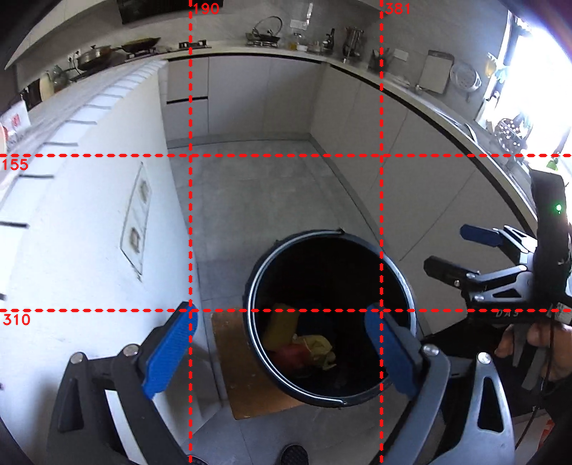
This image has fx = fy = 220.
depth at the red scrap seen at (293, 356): 37 cm
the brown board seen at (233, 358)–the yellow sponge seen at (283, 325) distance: 13 cm
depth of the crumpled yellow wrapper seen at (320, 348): 40 cm
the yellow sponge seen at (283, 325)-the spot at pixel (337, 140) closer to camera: The yellow sponge seen at (283, 325)
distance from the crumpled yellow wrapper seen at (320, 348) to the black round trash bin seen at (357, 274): 17 cm
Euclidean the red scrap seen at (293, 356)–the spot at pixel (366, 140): 120 cm
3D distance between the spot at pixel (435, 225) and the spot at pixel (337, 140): 93 cm
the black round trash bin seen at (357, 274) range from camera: 35 cm
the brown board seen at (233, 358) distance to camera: 41 cm
